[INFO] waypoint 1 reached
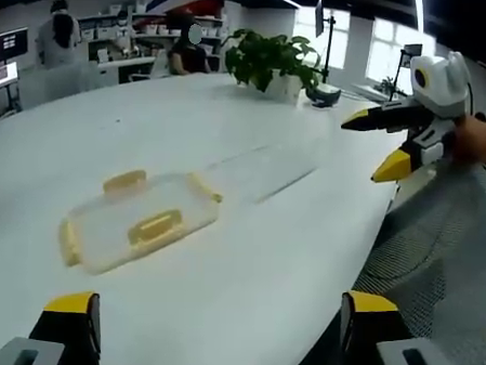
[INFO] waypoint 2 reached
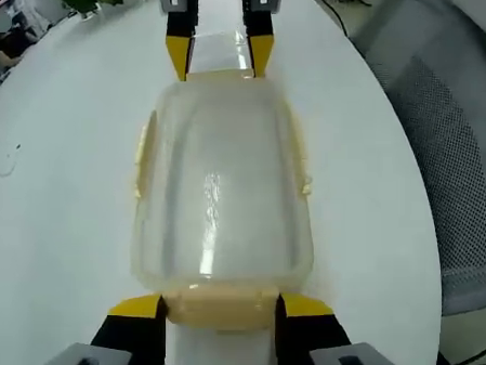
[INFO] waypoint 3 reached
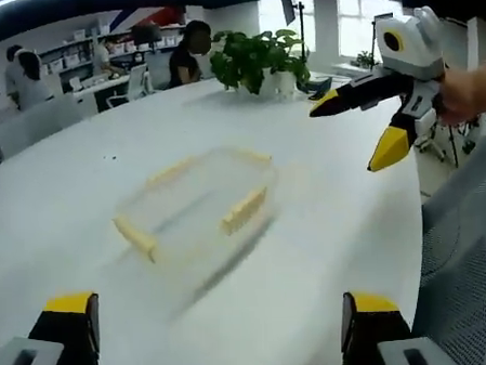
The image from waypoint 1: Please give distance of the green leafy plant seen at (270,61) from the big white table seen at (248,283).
0.761 m

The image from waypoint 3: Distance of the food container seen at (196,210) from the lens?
0.310 m

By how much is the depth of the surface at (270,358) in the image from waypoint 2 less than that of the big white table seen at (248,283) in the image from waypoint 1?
0.067 m

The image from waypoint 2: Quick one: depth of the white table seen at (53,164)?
0.231 m

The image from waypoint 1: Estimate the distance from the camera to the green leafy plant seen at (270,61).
0.739 m

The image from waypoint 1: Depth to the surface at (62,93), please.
0.775 m

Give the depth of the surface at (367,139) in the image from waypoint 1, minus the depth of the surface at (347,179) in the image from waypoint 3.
0.264 m

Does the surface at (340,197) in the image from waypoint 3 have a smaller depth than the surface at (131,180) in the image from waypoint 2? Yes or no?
no

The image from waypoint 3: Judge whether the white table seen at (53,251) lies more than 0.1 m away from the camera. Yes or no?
yes

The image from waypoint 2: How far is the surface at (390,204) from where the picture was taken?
0.183 m

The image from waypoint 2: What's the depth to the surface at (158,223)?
0.175 m

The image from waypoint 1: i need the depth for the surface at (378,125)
0.282 m

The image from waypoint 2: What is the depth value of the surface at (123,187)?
0.206 m

